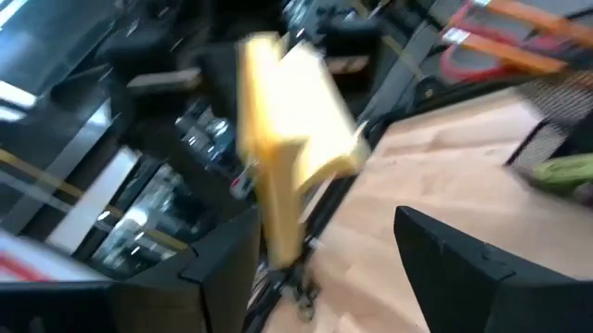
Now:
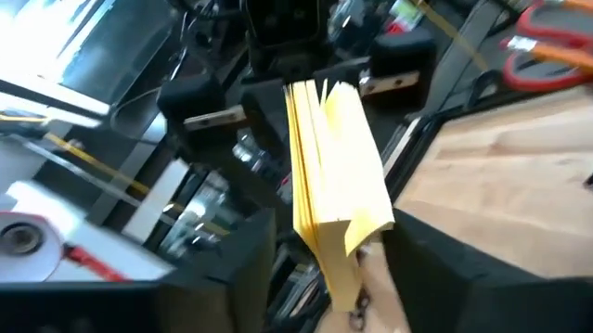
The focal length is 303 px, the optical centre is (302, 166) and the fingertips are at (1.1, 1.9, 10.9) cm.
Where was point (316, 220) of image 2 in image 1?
[271, 137]
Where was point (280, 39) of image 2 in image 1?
[238, 7]
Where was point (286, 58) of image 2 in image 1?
[243, 25]
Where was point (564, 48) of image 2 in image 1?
[493, 42]
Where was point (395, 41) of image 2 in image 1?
[346, 24]
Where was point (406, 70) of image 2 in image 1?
[356, 54]
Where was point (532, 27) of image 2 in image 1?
[464, 23]
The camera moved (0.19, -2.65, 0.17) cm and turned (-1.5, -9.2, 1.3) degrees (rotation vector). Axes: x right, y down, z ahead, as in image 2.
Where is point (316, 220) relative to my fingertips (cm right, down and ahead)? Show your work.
In image 1: (271, 137)
Lens distortion: small
Without the rotation = (271, 137) rotated by (1.5, 9.2, -1.3) degrees = (319, 129)
Parallax in y = 129 - 220 = -91 px
Pixels from centre = 129 - 166 = -37 px
Depth = (focal length * move down - pixels from centre * move ahead) / parallax = (303 * (-2.65) - (-37) * 0.17) / (-91) = (-802.95 - (-6.29)) / (-91) = -796.66 / (-91) = 8.8 cm
Right of the camera = (x - centre x) * depth / focal length = (316 - 302) * 8.8 / 303 = 0.4 cm
Down from the camera = (y - centre y) * depth / focal length = (220 - 166) * 8.8 / 303 = 1.6 cm
From the fingertips = (right, down, depth) - fingertips = (0.4, 1.6, 8.8) - (1.1, 1.9, 10.9) = (-0.7, -0.3, -2.1) cm
Between the fingers? maybe
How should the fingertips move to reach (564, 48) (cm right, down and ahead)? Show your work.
In image 1: (493, 42)
Lens distortion: small
Without the rotation = (493, 42) rotated by (1.5, 9.2, -1.3) degrees = (569, 10)
Parallax in y = 10 - 48 = -38 px
Pixels from centre = 10 - 166 = -156 px
Depth = (focal length * move down - pixels from centre * move ahead) / parallax = (303 * (-2.65) - (-156) * 0.17) / (-38) = (-802.95 - (-26.52)) / (-38) = -776.43 / (-38) = 20.4 cm
Right of the camera: about 17.9 cm
Down from the camera: about -8.1 cm
From the fingertips = (right, down, depth) - fingertips = (17.9, -8.1, 20.4) - (1.1, 1.9, 10.9) = (16.8, -10.0, 9.5) cm
Between the fingers? no
